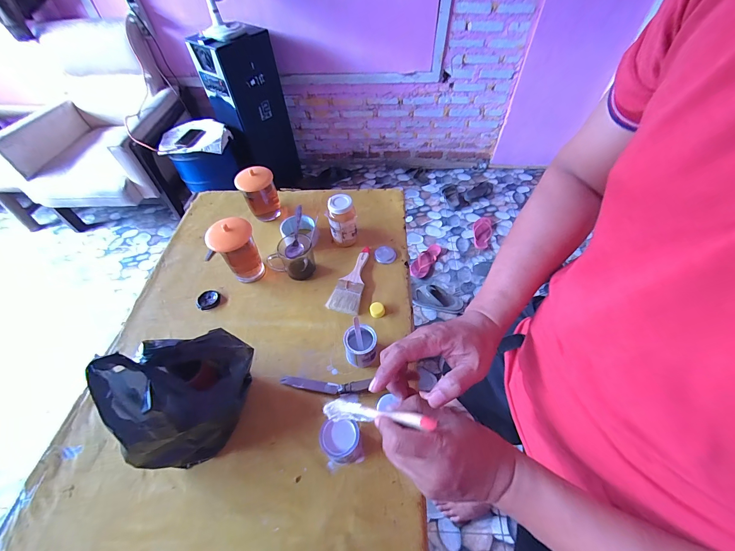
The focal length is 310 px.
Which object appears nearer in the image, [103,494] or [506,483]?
[506,483]

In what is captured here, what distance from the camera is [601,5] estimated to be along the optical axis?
1460 millimetres

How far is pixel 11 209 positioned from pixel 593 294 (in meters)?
2.847

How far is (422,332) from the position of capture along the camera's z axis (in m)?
0.338

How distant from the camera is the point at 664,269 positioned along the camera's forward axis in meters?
0.205

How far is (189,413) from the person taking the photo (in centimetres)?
37.8

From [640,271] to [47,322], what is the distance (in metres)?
2.307

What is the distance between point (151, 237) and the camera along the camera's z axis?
1.857 metres

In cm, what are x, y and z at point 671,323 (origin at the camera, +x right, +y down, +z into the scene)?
(19.9, 3.1, 20.3)

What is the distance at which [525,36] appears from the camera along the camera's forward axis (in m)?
1.591

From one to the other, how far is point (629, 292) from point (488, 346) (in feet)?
0.455

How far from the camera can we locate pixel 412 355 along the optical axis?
0.315 m

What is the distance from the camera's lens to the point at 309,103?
1855 mm

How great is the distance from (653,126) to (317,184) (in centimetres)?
209.4

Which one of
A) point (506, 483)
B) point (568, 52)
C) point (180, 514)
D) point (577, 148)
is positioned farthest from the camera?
point (568, 52)

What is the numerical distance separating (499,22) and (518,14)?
0.087 m

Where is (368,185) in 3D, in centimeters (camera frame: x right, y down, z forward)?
(0.7, -61.5, 211.6)

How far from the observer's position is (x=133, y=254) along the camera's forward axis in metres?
1.819

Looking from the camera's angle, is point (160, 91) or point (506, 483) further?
point (160, 91)

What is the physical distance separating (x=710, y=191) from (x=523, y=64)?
1955 millimetres

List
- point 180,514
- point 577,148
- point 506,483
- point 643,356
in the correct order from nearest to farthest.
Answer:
1. point 643,356
2. point 506,483
3. point 577,148
4. point 180,514

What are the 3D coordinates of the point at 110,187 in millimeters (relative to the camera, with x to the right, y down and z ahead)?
(-1441, -491, 1741)

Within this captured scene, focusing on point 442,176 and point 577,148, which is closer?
point 577,148
